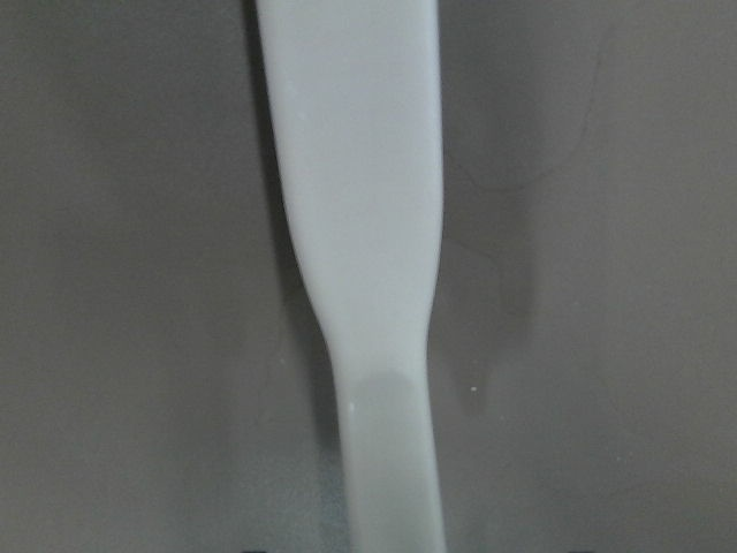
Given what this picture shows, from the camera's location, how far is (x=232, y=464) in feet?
0.64

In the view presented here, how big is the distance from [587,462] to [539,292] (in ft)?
0.25

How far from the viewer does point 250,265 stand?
0.586 ft

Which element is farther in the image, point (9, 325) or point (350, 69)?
point (9, 325)

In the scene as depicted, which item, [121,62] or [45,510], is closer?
[121,62]

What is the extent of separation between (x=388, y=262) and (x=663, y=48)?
12.2cm

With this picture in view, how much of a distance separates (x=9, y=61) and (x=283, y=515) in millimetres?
177

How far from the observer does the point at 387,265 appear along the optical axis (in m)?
0.14

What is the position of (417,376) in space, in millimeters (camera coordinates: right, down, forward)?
(13, 29, 150)

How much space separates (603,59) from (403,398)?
12.8 centimetres

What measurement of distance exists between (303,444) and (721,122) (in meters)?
0.19

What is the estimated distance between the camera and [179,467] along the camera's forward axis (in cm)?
19.3

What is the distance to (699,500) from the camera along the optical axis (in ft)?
0.74

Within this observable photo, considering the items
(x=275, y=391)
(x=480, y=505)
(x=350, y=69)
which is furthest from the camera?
(x=480, y=505)

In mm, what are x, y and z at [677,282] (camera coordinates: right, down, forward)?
(115, 3, 199)

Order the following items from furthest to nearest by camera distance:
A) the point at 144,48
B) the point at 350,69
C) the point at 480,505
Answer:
the point at 480,505
the point at 144,48
the point at 350,69

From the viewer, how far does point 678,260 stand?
0.20 meters

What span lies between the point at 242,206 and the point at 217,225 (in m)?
0.01

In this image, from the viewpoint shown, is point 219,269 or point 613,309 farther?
point 613,309

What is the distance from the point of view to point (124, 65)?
159 millimetres

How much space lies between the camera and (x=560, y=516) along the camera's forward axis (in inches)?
8.61

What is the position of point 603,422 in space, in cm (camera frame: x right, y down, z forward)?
(9.2, 5.8, 21.0)

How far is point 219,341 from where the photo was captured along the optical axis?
184mm
